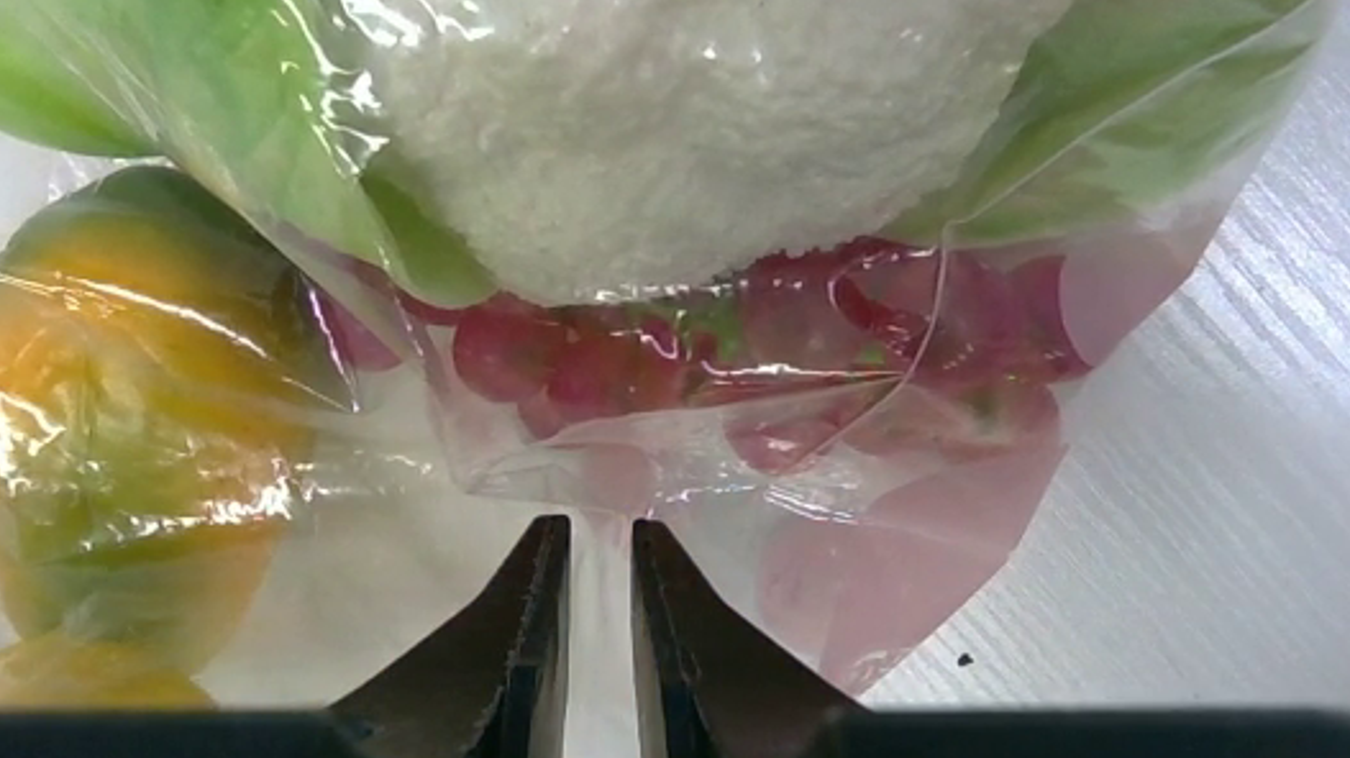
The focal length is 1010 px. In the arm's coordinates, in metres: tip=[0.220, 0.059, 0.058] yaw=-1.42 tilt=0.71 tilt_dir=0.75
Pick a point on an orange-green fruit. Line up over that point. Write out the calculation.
Orange-green fruit: at (142, 370)
Going straight down, the gripper lands at: (675, 478)
Gap right in the image: about -0.080 m
Gap up in the image: about 0.021 m
Image right, in the arm's axes = (cos(yaw), sin(yaw)) = (cos(-1.42), sin(-1.42)) = (0.150, -0.989)
Image up, in the arm's axes = (-sin(yaw), cos(yaw)) = (0.989, 0.150)
Move = gap right * image right + gap up * image up = -0.080 * (0.150, -0.989) + 0.021 * (0.989, 0.150) = (0.009, 0.082) m
Target = tip + move = (0.220, 0.059) + (0.009, 0.082) = (0.229, 0.141) m
Distance to move = sqrt(0.009^2 + 0.082^2) = 0.082 m
Lined up before the move (within 0.02 m)? 0.082 >= 0.02, so no
